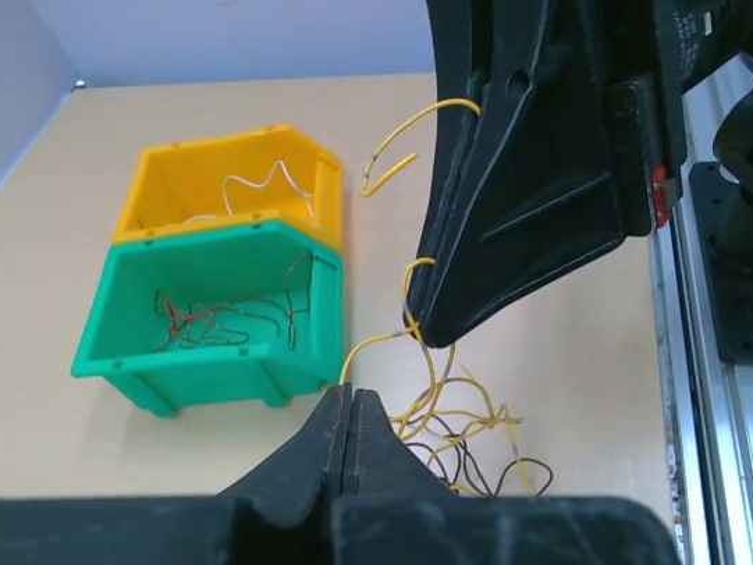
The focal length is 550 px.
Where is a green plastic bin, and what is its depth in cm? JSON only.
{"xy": [274, 362], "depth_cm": 36.3}
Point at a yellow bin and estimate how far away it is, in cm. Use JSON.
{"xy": [262, 174], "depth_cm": 50.8}
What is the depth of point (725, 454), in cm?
34.8
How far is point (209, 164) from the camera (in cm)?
50.0
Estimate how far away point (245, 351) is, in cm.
35.8
